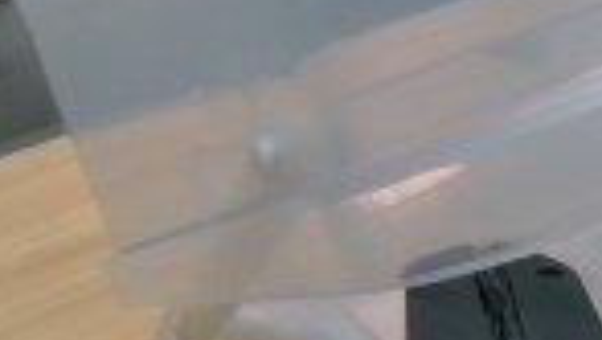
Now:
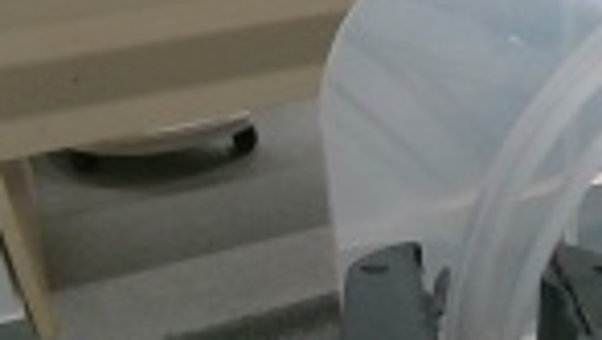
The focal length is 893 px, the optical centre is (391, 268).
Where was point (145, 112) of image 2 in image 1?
out of view
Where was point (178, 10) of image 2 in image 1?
out of view
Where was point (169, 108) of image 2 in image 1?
out of view
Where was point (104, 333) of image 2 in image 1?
out of view
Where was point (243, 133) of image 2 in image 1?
out of view
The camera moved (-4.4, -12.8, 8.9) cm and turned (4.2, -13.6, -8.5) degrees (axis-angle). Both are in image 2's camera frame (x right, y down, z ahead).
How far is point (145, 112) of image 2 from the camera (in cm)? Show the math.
Match in image 1: out of view, so can't triangulate
Depth ≈ 129.9 cm
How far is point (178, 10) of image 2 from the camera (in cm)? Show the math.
Match in image 1: out of view, so can't triangulate
Depth ≈ 123.8 cm
